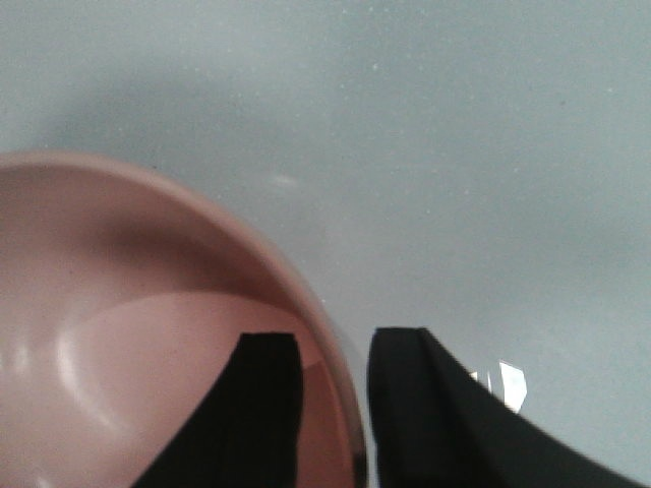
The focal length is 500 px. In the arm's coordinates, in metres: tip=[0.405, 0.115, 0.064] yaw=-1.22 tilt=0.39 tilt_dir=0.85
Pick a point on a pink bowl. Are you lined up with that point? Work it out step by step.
Pink bowl: at (134, 284)
Spot straight below the gripper: (335, 369)
Error right in the picture ≈ -0.063 m
Error up in the picture ≈ 0.017 m
Picture right, in the arm's axes = (cos(yaw), sin(yaw)) = (cos(-1.22), sin(-1.22)) = (0.344, -0.939)
Picture up, in the arm's axes = (-sin(yaw), cos(yaw)) = (0.939, 0.344)
Move = error right × picture right + error up × picture up = -0.063 × (0.344, -0.939) + 0.017 × (0.939, 0.344) = (-0.006, 0.065) m
New position = tip + move = (0.405, 0.115) + (-0.006, 0.065) = (0.399, 0.180) m
Distance to move = √((-0.006)² + 0.065²) = 0.065 m
Lined up (within 0.02 m)? 0.065 ≥ 0.02, so no
